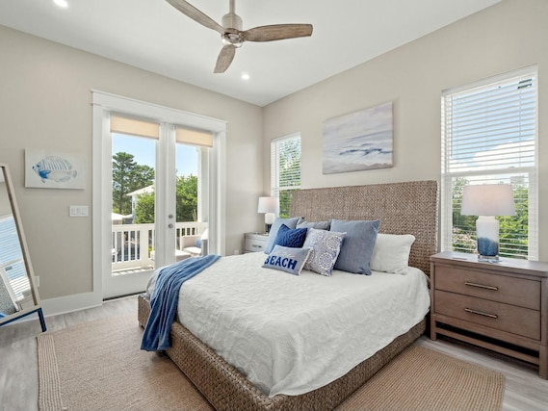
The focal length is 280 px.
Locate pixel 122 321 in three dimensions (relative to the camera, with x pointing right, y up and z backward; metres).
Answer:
(-1.53, -1.18, -2.82)

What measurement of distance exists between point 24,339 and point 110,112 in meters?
2.54

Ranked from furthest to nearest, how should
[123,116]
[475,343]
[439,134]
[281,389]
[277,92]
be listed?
1. [277,92]
2. [123,116]
3. [439,134]
4. [475,343]
5. [281,389]

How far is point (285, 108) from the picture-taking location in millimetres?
4517

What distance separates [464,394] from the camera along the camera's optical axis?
5.48ft

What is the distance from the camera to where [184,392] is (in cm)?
174

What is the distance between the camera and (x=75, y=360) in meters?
2.11

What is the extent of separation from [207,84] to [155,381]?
3.69 metres

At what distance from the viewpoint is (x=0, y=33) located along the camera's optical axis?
2.76 m

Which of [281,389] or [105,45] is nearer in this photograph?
[281,389]

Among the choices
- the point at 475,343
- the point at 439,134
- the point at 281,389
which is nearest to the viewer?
the point at 281,389

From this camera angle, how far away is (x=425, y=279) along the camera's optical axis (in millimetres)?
2497

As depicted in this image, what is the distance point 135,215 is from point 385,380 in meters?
3.32

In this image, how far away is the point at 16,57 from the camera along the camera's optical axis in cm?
284

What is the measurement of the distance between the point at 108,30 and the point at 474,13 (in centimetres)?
355

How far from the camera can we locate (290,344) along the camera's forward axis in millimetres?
1319

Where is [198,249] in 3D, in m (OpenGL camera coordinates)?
(-1.16, -0.68, -4.29)

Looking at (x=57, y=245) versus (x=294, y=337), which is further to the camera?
(x=57, y=245)

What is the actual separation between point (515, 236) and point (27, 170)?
4688 mm

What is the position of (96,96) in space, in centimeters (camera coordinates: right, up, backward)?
(-208, 128, -328)

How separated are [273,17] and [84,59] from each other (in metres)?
2.25

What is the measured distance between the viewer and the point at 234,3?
7.54ft

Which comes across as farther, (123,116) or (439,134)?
(123,116)
